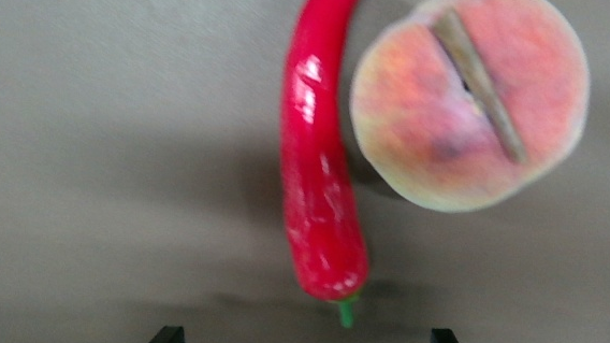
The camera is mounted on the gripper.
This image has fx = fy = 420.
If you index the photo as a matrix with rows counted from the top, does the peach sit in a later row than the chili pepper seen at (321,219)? No.
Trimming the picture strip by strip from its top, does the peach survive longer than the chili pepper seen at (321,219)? No.
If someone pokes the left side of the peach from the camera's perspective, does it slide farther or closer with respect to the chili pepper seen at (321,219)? Farther.
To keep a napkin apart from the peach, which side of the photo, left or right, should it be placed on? Left.
